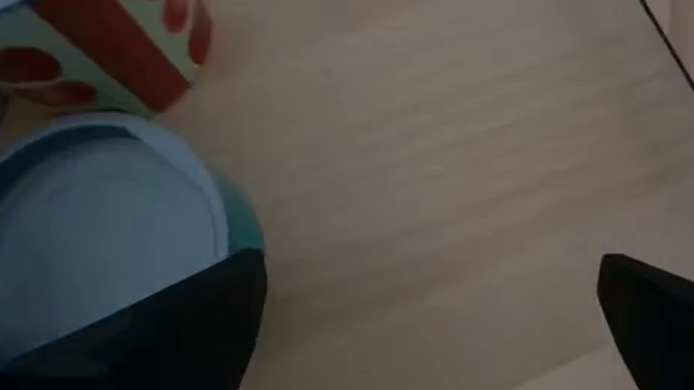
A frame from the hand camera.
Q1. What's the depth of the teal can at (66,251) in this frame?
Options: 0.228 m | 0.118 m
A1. 0.118 m

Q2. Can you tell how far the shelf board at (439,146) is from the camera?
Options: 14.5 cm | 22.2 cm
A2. 14.5 cm

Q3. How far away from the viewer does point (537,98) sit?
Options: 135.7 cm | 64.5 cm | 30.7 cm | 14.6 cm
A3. 14.6 cm

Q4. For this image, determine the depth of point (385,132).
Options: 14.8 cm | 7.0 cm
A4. 14.8 cm

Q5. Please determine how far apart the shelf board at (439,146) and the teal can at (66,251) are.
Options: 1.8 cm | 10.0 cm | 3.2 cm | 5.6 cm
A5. 10.0 cm

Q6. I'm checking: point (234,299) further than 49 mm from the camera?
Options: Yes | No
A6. Yes

